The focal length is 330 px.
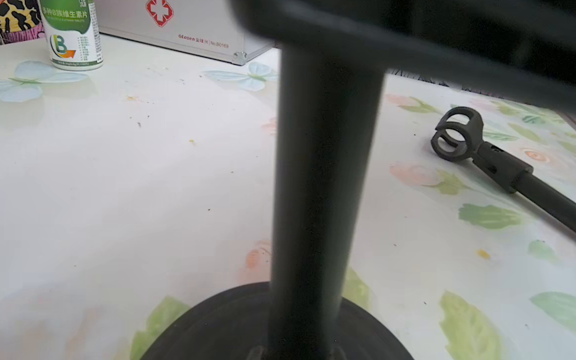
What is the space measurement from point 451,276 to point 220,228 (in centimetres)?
13.7

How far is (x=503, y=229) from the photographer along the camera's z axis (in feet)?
0.759

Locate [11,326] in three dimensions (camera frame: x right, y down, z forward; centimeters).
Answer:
(-11.3, 5.6, 14.0)

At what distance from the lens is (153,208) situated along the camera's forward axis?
209 mm

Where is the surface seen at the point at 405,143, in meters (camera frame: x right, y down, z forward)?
(0.117, -0.034, 0.329)

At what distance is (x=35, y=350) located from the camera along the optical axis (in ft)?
0.438

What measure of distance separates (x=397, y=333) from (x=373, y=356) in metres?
0.029

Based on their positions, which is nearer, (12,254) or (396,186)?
(12,254)

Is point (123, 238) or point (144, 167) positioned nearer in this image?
point (123, 238)

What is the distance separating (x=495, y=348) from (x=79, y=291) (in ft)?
0.641

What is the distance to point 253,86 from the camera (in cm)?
40.8

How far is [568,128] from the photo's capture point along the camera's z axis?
0.433m

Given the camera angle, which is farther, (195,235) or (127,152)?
(127,152)

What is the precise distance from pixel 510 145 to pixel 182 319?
1.213 feet

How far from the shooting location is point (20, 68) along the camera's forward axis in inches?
14.26

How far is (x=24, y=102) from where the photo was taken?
30.1 cm

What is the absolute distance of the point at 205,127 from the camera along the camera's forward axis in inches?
12.04

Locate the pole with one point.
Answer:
(323, 179)
